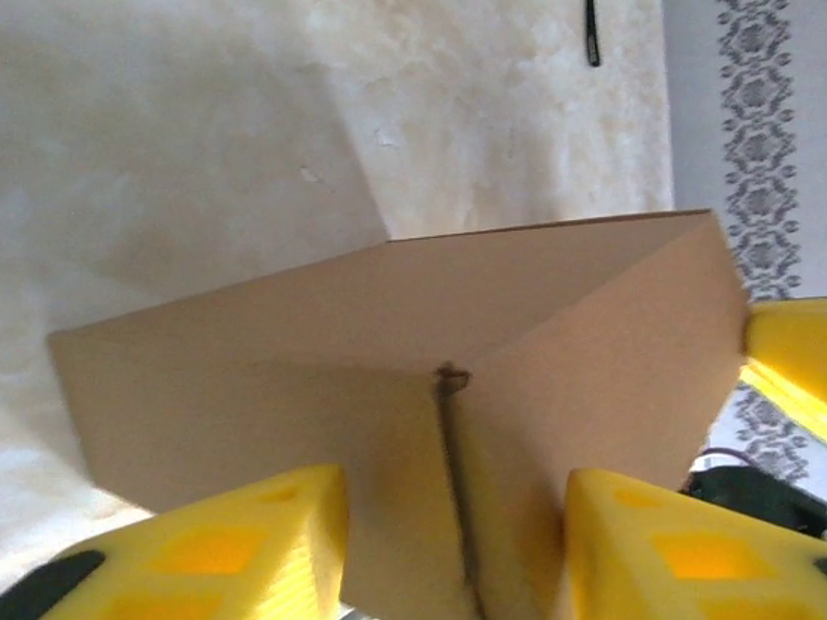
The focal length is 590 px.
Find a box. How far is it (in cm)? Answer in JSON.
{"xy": [463, 369], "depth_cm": 8.6}
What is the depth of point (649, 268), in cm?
14.3
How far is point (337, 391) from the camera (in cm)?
9.8
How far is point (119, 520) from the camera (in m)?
0.188
